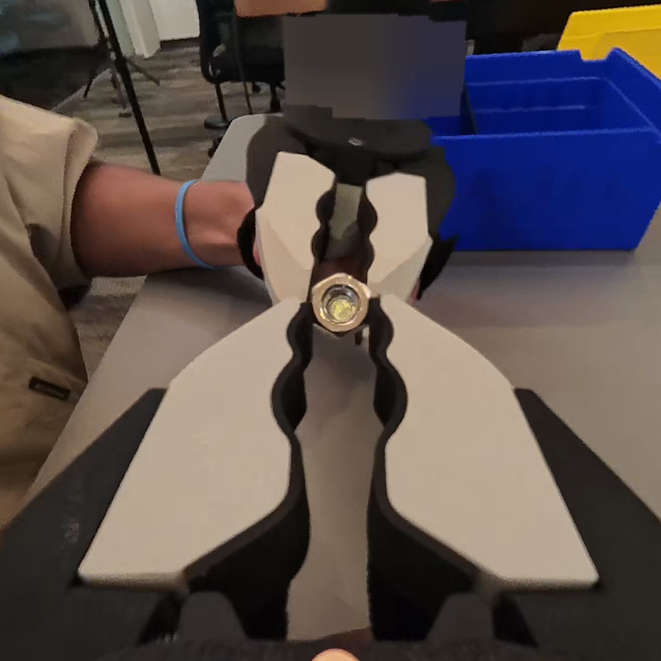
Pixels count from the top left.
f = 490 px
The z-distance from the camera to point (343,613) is 8.4 inches.
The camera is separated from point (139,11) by 173.1 inches.
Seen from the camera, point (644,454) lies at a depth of 10.2 inches.
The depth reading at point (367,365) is 12.9 inches.
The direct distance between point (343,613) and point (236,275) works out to 11.2 inches.
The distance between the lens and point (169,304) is 15.8 inches.
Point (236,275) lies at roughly 16.7 inches from the camera.
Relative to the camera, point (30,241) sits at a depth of 15.4 inches.
